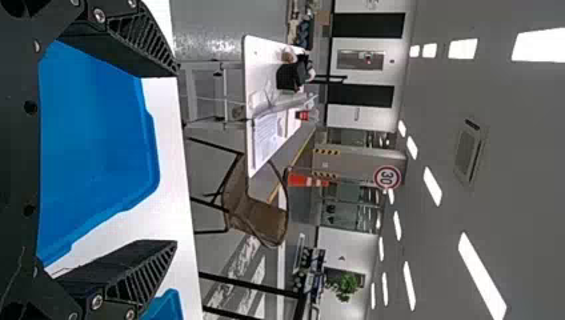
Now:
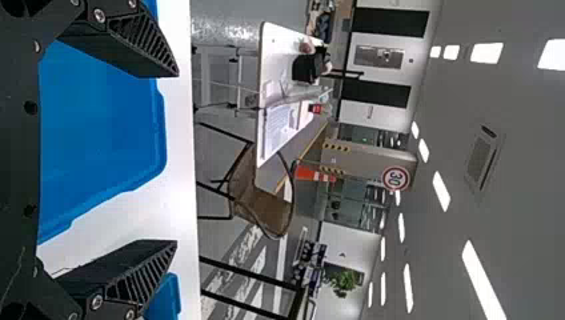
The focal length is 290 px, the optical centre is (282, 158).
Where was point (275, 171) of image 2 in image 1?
[267, 181]
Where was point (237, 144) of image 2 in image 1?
[228, 156]
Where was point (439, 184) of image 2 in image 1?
[429, 179]
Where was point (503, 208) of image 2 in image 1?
[492, 198]
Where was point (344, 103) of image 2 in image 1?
[330, 107]
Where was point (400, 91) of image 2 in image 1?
[384, 91]
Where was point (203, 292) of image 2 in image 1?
[204, 308]
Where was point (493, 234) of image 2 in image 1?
[486, 224]
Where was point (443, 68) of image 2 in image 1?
[423, 67]
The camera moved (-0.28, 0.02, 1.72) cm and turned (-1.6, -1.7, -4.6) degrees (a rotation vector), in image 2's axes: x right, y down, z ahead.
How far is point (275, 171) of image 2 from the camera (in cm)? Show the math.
In image 1: (267, 181)
Lens distortion: small
Without the rotation = (267, 181) rotated by (1.6, 1.7, 4.6) degrees = (274, 172)
Parallax in x = 274 - 275 = -1 px, too small to triangulate
Depth by eye ≈ 450.7 cm
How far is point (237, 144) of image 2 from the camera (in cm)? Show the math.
In image 1: (228, 156)
Lens distortion: small
Without the rotation = (228, 156) rotated by (1.6, 1.7, 4.6) degrees = (237, 144)
Parallax in x = 237 - 237 = 0 px, too small to triangulate
Depth by eye ≈ 276.4 cm
